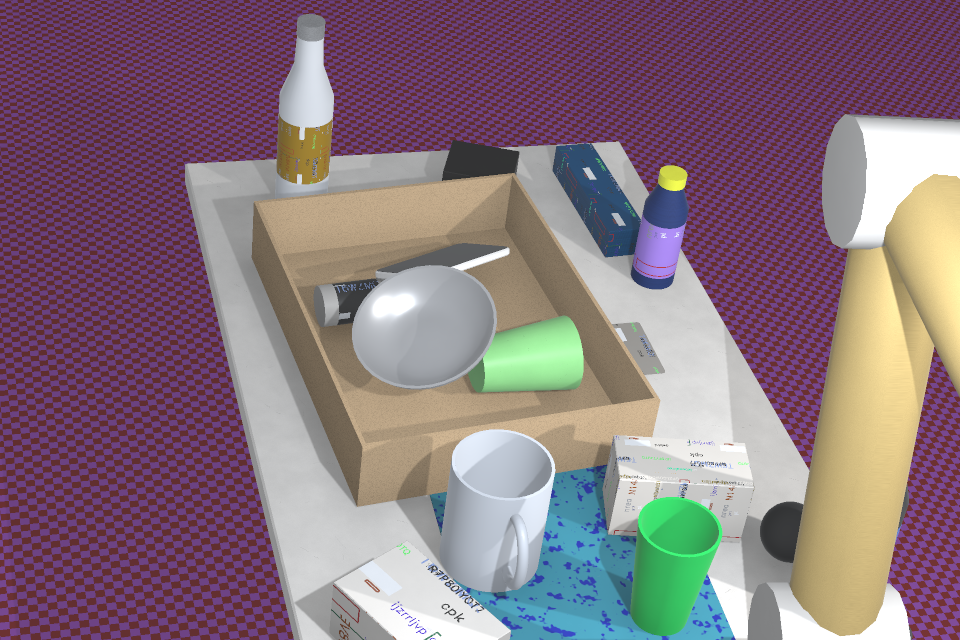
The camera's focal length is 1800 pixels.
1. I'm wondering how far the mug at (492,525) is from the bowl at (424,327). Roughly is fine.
0.3m
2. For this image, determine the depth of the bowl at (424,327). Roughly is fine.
1.8m
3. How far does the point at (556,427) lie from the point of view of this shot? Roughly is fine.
1.7m
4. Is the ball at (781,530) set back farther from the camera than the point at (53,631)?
no
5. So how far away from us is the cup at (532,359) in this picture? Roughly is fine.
1.8m
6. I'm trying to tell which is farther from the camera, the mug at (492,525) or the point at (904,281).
the mug at (492,525)
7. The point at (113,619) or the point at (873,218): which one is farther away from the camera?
the point at (113,619)
